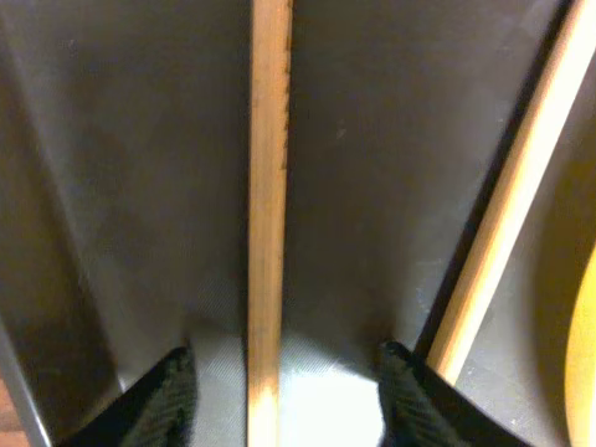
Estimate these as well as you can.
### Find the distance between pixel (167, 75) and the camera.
78 mm

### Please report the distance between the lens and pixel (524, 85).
83 mm

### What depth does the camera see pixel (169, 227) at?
86 mm

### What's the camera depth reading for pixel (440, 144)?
85 mm

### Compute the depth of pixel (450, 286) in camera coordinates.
92 mm

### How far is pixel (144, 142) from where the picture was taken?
81 mm

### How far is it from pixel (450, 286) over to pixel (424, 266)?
8 mm

